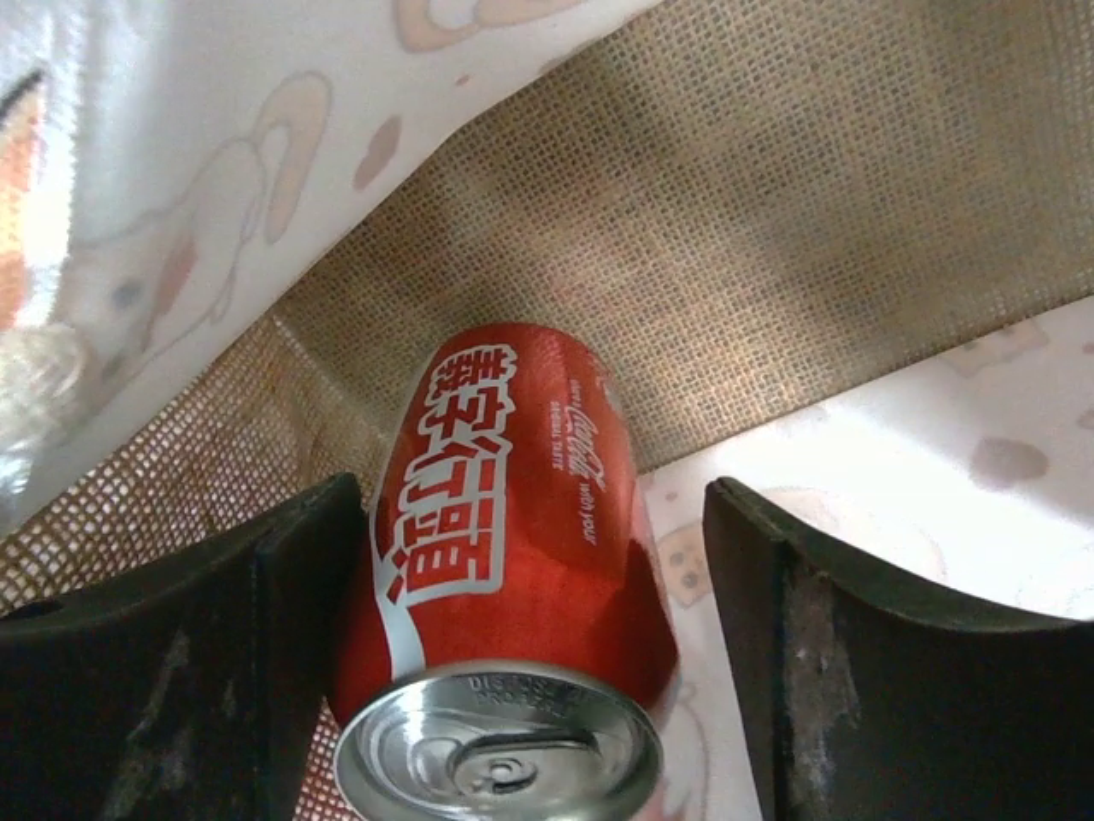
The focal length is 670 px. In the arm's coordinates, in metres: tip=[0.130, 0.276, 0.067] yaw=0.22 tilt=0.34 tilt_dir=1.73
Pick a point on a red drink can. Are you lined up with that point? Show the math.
Red drink can: pixel (506, 650)
Going straight down, the gripper lands at: (545, 481)
Gap right in the picture ≈ -0.006 m
Gap up in the picture ≈ 0.010 m (measured parallel to the ground, though from here the point appears below the landing spot)
Picture right, in the arm's axes = (cos(yaw), sin(yaw)) = (cos(0.22), sin(0.22)) = (0.976, 0.218)
Picture up, in the arm's axes = (-sin(yaw), cos(yaw)) = (-0.218, 0.976)
Move = gap right · picture right + gap up · picture up = -0.006 · (0.976, 0.218) + 0.010 · (-0.218, 0.976) = (-0.008, 0.008) m
Target = tip + move = (0.130, 0.276) + (-0.008, 0.008) = (0.122, 0.284) m
Length of the move = √((-0.008)² + 0.008²) = 0.011 m
Lined up (within 0.02 m)? 0.011 < 0.02, so yes
